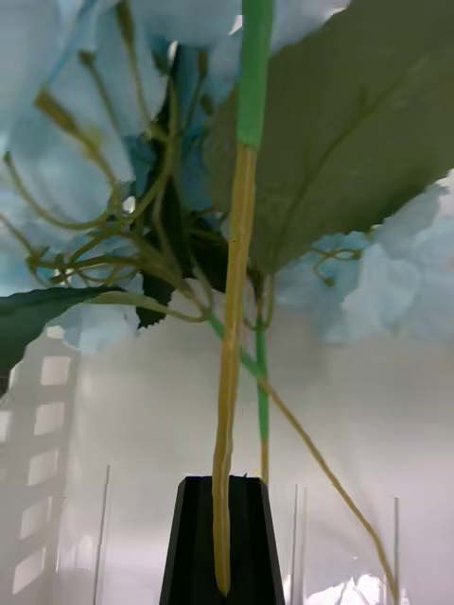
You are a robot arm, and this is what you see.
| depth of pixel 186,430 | 213 mm |
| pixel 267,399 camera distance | 211 mm |
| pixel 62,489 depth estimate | 215 mm |
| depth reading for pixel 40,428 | 211 mm |
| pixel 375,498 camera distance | 196 mm |
